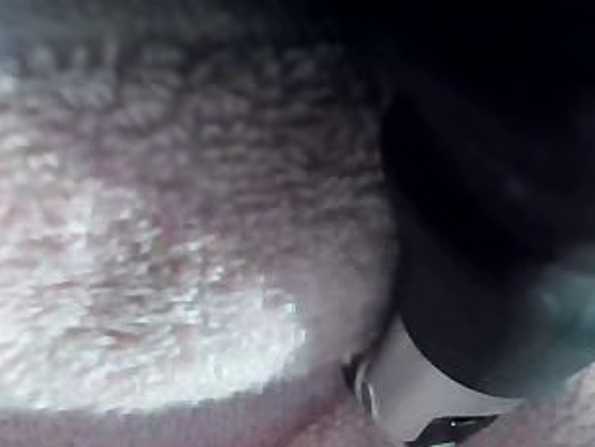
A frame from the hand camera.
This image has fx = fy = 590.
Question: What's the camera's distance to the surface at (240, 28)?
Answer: 0.096 metres.

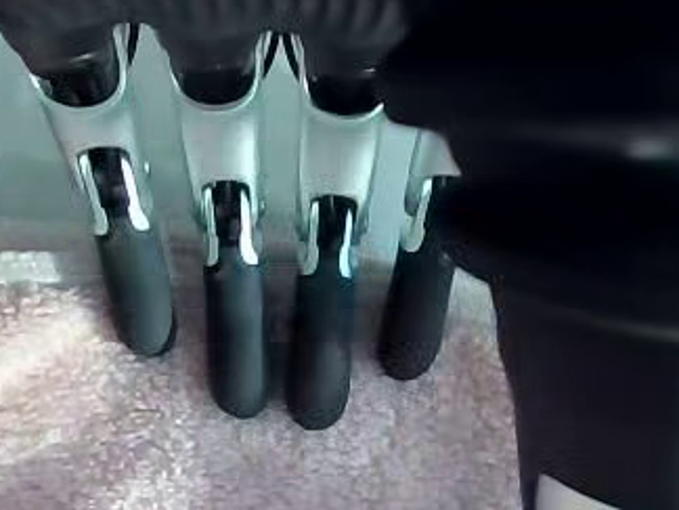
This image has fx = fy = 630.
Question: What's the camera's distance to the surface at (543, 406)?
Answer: 0.057 metres.

